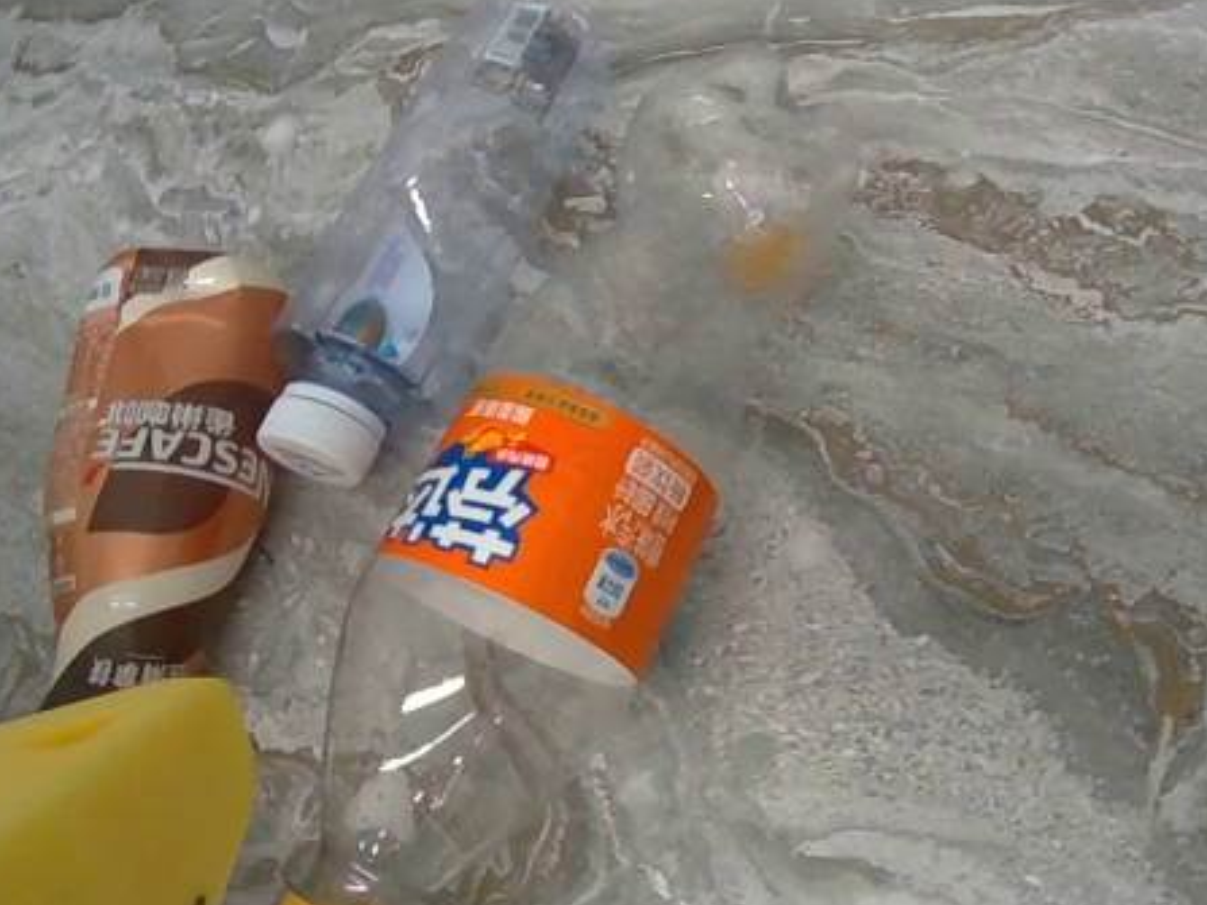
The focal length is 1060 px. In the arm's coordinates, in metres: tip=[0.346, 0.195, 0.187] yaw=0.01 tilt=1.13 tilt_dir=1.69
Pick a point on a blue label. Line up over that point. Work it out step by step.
Blue label: at (400, 293)
Where the gripper would land: below the image
Offset right in the image ≈ -0.135 m
Offset up in the image ≈ 0.176 m
Image right, in the arm's axes = (cos(yaw), sin(yaw)) = (cos(0.01), sin(0.01)) = (1.000, 0.010)
Image up, in the arm's axes = (-sin(yaw), cos(yaw)) = (-0.010, 1.000)
Move = offset right * image right + offset up * image up = -0.135 * (1.000, 0.010) + 0.176 * (-0.010, 1.000) = (-0.137, 0.175) m
Goal = tip + move = (0.346, 0.195) + (-0.137, 0.175) = (0.209, 0.370) m
Length of the move = sqrt((-0.137)^2 + 0.175^2) = 0.222 m
Lined up before moving (within 0.02 m)? 0.222 >= 0.02, so no
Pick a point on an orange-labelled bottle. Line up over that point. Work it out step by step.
Orange-labelled bottle: at (544, 525)
Where the gripper would land: below the image
Offset right in the image ≈ -0.069 m
Offset up in the image ≈ 0.079 m
Image right, in the arm's axes = (cos(yaw), sin(yaw)) = (cos(0.01), sin(0.01)) = (1.000, 0.010)
Image up, in the arm's axes = (-sin(yaw), cos(yaw)) = (-0.010, 1.000)
Move = offset right * image right + offset up * image up = -0.069 * (1.000, 0.010) + 0.079 * (-0.010, 1.000) = (-0.070, 0.078) m
Goal = tip + move = (0.346, 0.195) + (-0.070, 0.078) = (0.276, 0.273) m
Length of the move = sqrt((-0.070)^2 + 0.078^2) = 0.105 m
Lined up before moving (within 0.02 m)? 0.105 >= 0.02, so no
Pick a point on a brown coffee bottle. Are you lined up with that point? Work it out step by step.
Brown coffee bottle: at (155, 487)
Where the gripper would land: below the image
Offset right in the image ≈ -0.190 m
Offset up in the image ≈ 0.113 m
Image right, in the arm's axes = (cos(yaw), sin(yaw)) = (cos(0.01), sin(0.01)) = (1.000, 0.010)
Image up, in the arm's axes = (-sin(yaw), cos(yaw)) = (-0.010, 1.000)
Move = offset right * image right + offset up * image up = -0.190 * (1.000, 0.010) + 0.113 * (-0.010, 1.000) = (-0.191, 0.111) m
Goal = tip + move = (0.346, 0.195) + (-0.191, 0.111) = (0.155, 0.306) m
Length of the move = sqrt((-0.191)^2 + 0.111^2) = 0.221 m
Lined up (within 0.02 m)? 0.221 >= 0.02, so no
